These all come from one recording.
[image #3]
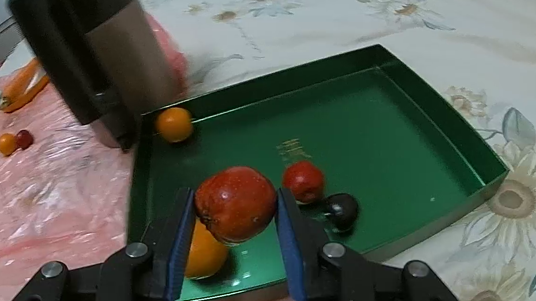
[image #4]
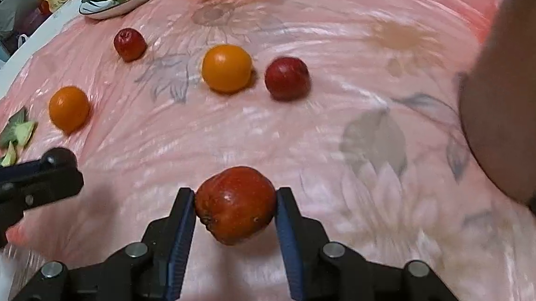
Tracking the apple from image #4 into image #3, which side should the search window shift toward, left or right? right
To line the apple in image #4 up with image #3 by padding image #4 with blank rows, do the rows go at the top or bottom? top
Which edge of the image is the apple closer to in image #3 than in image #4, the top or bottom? bottom
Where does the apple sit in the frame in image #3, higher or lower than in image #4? lower
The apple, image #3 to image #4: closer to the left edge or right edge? left edge
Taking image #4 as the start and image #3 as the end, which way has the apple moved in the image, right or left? right
